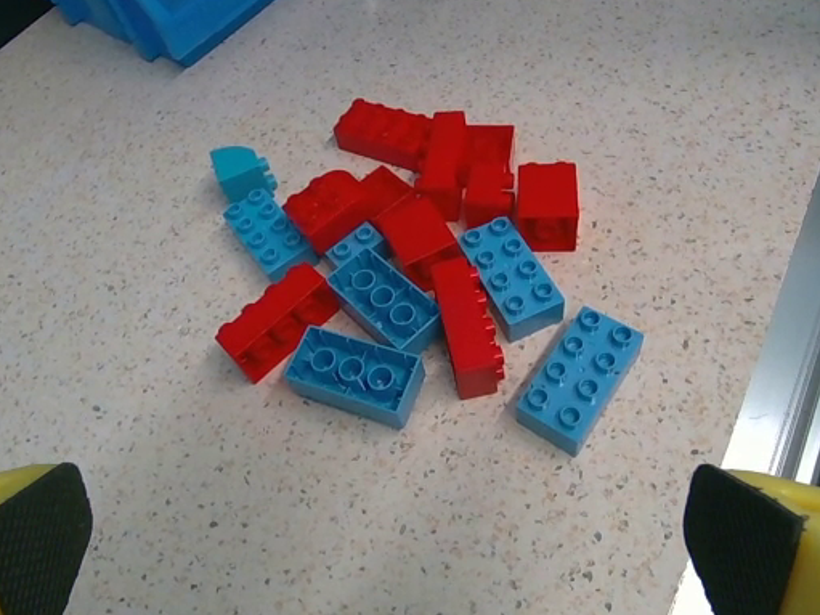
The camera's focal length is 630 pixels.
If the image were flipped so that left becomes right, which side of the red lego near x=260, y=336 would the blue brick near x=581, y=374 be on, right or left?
left
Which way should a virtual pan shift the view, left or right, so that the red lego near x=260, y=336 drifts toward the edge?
right
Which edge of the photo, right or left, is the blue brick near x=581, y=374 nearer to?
right
